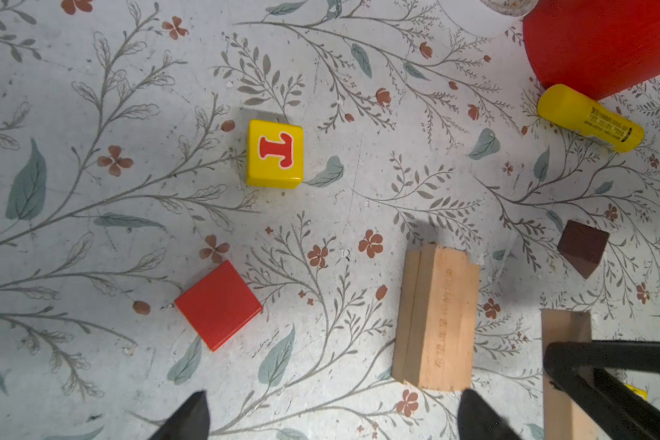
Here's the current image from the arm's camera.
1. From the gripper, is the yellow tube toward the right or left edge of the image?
right
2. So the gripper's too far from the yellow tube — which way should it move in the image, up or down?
up
